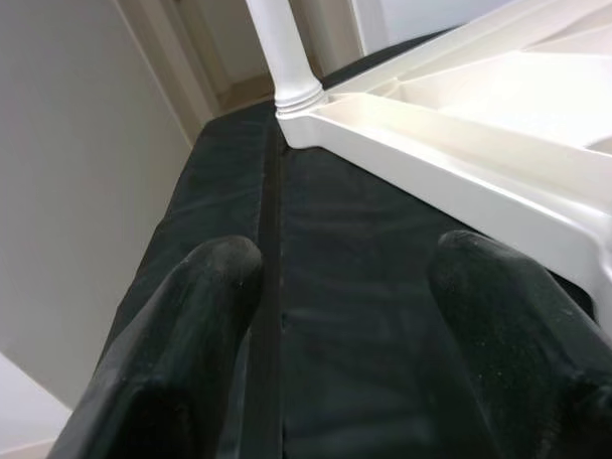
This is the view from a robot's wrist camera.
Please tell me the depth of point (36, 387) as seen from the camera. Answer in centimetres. 80.4 centimetres.
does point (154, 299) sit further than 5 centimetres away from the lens Yes.
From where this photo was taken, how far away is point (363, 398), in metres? 0.175 metres.
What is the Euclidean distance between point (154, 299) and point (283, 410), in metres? 0.132 metres.
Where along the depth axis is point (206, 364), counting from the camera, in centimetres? 6.6 centimetres.
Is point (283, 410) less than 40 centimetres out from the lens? Yes.
